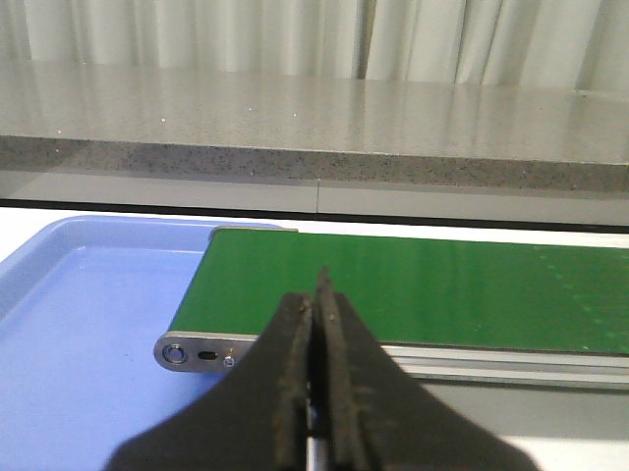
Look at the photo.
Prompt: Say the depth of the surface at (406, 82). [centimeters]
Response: 108.4 centimeters.

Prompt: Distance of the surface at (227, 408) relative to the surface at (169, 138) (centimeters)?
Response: 56.5 centimeters.

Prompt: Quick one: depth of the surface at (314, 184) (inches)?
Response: 24.0 inches.

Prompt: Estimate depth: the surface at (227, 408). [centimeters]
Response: 6.8 centimeters.

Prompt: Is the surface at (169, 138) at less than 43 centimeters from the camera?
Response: No.

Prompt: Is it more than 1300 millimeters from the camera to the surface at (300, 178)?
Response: No.

